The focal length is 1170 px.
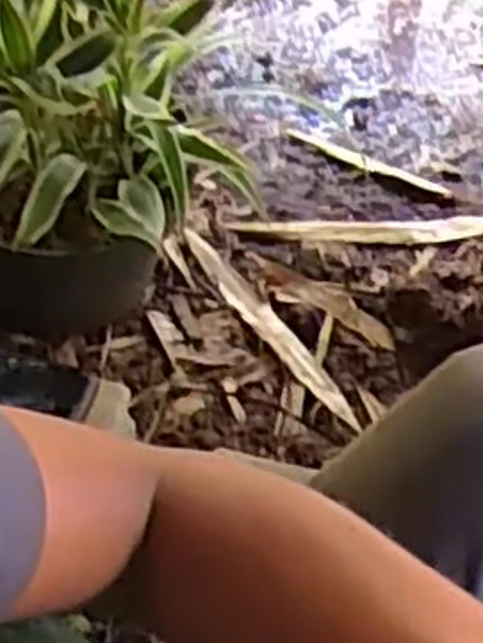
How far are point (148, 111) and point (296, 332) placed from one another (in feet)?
0.96

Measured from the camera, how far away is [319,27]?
4.332 ft

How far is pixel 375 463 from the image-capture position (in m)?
0.48

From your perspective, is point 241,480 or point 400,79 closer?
point 241,480

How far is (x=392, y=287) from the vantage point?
1099 mm

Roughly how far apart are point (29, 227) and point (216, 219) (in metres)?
0.30

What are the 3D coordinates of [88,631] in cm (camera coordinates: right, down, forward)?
(-11.4, 23.2, 88.1)

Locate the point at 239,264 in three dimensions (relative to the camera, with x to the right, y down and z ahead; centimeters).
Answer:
(-0.1, -5.3, 111.1)

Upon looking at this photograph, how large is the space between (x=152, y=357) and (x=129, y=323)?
0.04 metres

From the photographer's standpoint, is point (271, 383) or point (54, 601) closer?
point (54, 601)

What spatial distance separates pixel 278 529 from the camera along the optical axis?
0.41 m

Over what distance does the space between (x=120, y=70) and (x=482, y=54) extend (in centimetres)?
56.0

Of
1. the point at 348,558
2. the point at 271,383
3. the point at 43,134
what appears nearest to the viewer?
the point at 348,558

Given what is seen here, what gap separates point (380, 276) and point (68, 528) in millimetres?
714

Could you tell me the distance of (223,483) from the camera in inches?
17.65

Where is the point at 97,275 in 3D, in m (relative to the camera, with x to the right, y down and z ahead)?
(-0.127, -0.041, 1.055)

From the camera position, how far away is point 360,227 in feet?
3.76

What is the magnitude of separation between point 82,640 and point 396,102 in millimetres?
677

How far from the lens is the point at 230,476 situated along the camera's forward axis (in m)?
0.46

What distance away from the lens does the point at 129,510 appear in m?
0.44

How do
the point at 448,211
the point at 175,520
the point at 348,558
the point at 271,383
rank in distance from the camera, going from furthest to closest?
the point at 448,211 > the point at 271,383 > the point at 175,520 > the point at 348,558

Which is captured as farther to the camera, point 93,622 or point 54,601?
point 93,622

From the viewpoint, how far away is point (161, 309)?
1075mm
